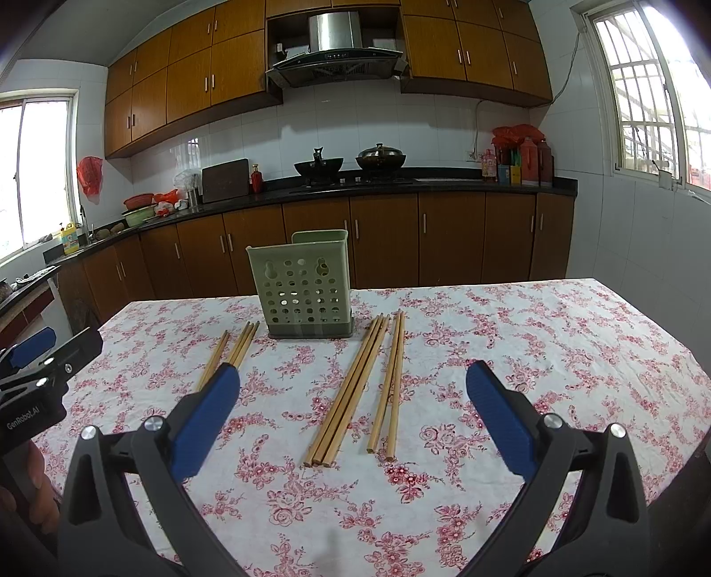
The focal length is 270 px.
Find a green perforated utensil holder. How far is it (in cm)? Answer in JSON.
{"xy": [302, 283], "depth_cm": 35.5}
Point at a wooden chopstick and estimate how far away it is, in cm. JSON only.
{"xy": [373, 439], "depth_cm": 22.1}
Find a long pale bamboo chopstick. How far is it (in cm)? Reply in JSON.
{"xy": [339, 435], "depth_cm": 23.0}
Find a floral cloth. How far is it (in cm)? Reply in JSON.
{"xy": [549, 335], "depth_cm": 33.6}
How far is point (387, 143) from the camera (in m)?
1.783
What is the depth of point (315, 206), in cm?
143.9
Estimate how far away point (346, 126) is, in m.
1.734
